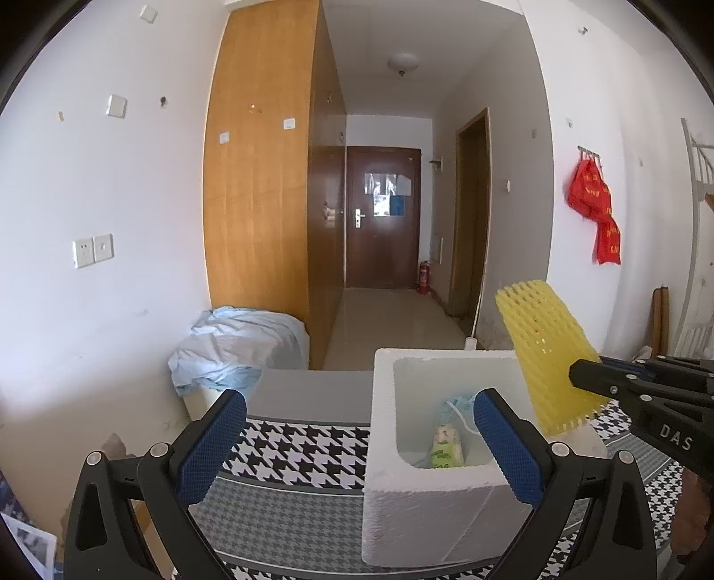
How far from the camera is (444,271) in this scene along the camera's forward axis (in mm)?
3074

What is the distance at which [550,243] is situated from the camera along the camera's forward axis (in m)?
1.173

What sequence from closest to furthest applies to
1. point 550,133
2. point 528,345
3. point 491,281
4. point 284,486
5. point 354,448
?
1. point 528,345
2. point 284,486
3. point 354,448
4. point 550,133
5. point 491,281

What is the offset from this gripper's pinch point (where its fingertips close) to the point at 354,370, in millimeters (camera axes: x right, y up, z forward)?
(-33, -387, 1782)

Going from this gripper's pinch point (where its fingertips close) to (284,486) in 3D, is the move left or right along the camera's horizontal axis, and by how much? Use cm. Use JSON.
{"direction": "left", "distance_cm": 9.0}

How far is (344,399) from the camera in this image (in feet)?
1.496

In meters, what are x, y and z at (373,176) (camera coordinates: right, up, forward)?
(0.198, 1.832, 3.443)

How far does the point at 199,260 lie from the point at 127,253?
0.530 metres

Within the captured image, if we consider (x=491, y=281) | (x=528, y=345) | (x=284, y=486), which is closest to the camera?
(x=528, y=345)

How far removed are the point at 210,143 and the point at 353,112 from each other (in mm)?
2787

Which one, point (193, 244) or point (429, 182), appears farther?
point (429, 182)

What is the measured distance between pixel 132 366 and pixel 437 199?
3.538 meters

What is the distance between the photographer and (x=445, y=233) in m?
3.023

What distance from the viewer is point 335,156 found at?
228.9cm

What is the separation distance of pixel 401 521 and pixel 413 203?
151.70 inches

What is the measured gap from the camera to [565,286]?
1228mm

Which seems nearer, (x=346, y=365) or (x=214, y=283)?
(x=214, y=283)

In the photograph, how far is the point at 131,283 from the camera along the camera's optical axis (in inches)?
30.40

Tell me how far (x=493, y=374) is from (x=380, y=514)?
0.196m

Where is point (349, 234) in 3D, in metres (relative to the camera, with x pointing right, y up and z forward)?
(-0.139, 1.053, 3.713)

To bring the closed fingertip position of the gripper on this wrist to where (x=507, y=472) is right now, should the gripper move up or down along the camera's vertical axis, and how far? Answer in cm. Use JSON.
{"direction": "down", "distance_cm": 2.3}

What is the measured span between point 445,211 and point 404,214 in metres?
0.746

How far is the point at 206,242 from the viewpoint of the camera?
51.05 inches

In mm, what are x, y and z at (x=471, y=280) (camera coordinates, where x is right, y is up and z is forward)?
(1165, 307, 2679)

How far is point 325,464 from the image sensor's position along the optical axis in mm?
318

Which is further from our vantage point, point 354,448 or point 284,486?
point 354,448

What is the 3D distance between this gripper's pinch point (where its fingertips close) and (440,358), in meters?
0.161
